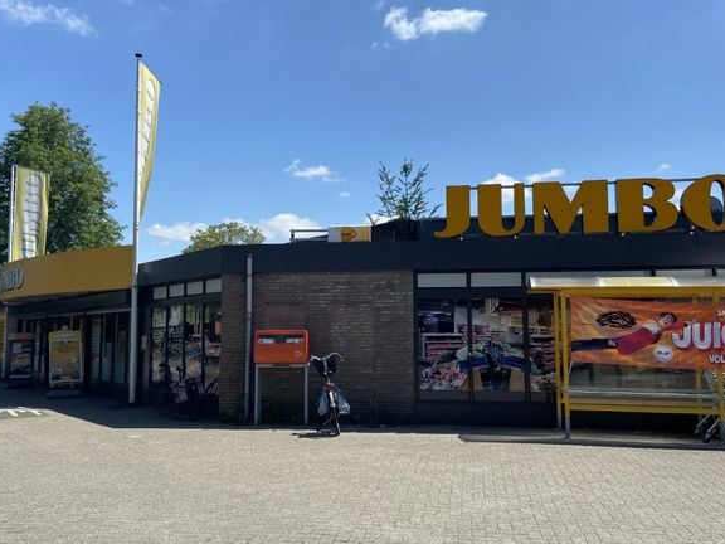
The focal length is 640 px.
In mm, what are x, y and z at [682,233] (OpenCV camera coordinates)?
(5617, -673, 11394)

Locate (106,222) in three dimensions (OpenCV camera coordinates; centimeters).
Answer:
(-1545, -300, 3848)

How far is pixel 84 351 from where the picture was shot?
18176 mm

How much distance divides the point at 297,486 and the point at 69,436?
5339 mm

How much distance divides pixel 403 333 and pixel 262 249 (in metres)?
3.08

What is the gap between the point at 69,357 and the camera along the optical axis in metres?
17.1

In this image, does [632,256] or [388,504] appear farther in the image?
[632,256]

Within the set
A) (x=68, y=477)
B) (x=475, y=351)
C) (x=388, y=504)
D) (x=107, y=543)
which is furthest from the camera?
(x=475, y=351)

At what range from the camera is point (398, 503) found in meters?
6.31

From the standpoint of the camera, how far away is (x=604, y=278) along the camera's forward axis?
1061 centimetres

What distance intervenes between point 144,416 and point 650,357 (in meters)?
9.47

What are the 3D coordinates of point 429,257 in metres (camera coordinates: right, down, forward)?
(1.21, -0.26, 11.59)

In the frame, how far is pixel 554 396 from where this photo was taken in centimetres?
1118

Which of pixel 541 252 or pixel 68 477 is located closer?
pixel 68 477

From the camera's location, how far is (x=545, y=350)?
11.3m

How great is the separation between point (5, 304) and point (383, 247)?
16649 millimetres

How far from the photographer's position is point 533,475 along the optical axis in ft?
24.9

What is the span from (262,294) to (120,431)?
344 centimetres

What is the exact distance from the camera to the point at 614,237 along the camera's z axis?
37.1 ft

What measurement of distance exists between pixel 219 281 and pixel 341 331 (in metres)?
2.74

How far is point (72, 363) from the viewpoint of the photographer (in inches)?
673

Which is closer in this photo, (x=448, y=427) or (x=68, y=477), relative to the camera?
(x=68, y=477)

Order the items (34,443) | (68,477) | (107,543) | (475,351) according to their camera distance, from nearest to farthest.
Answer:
(107,543) → (68,477) → (34,443) → (475,351)
